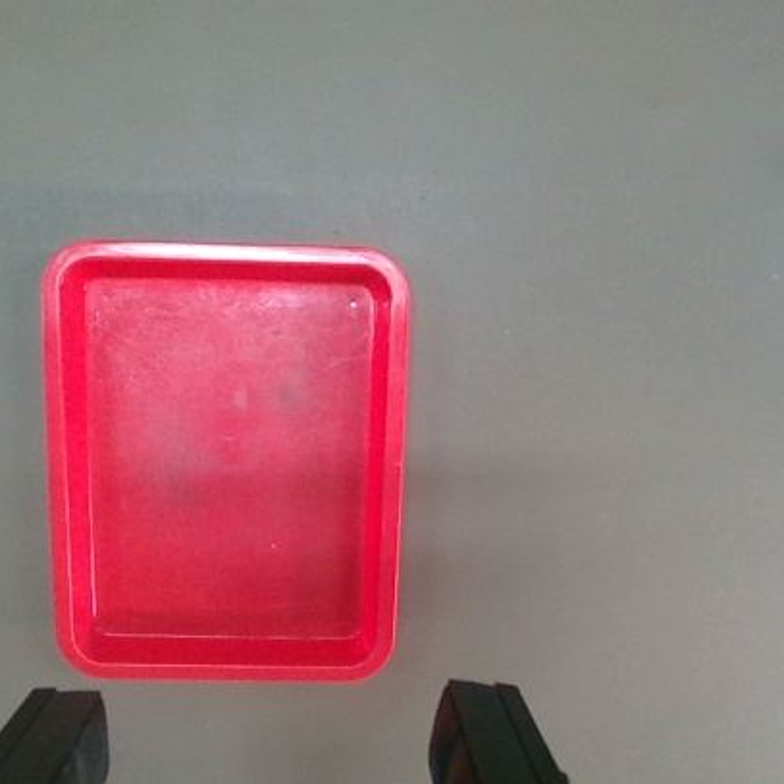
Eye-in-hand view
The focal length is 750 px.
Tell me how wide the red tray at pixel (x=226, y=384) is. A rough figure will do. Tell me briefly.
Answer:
0.26m wide.
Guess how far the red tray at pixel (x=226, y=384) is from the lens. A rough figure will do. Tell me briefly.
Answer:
0.57m from the camera.
